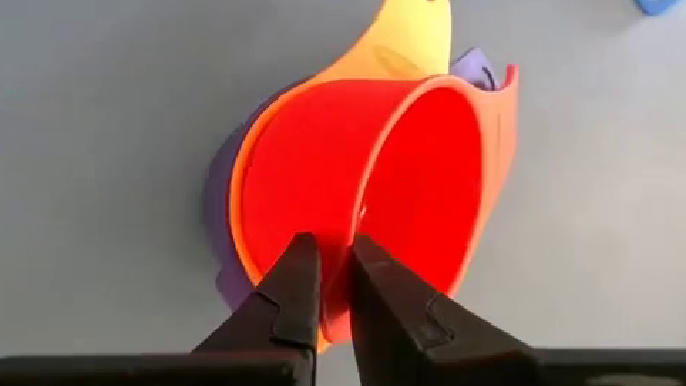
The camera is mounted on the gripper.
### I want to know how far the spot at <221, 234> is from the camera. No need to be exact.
Around 7 inches

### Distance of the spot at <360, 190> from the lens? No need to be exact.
Around 4 inches

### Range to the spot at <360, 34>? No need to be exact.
Around 8 inches

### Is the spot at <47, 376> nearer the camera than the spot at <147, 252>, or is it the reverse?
The spot at <47, 376>

